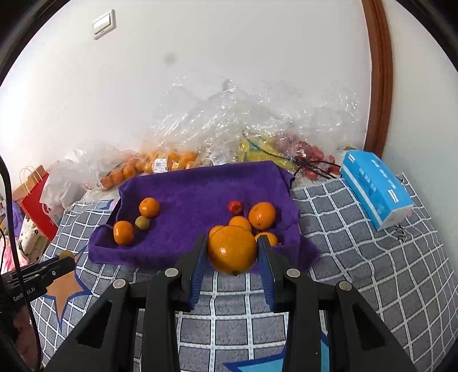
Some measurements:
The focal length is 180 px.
Q: If the blue tissue pack had to be moved to sit on the centre marker, should it go left or right?
A: Left.
Q: Is the sign of range_to(the blue tissue pack) minus range_to(the orange at (231, 248)) negative or positive?
A: Positive.
Q: Measuring sideways from the small yellow fruit at (142, 222), which edge of the frame, right or left, could a ruler reach only in the longest distance?
A: Right.
Q: Suppose the small yellow fruit at (142, 222) gets bumped rightward in the photo. Does that move it toward the centre?
A: Yes.
Q: Using a camera frame where z increases straight out from the lens, is the z value of the blue tissue pack larger than that of the orange at (231, 248)?
A: Yes.
Q: Would the orange at (231, 248) have to move leftward in the image to sit directly above or below the blue tissue pack?
A: No.
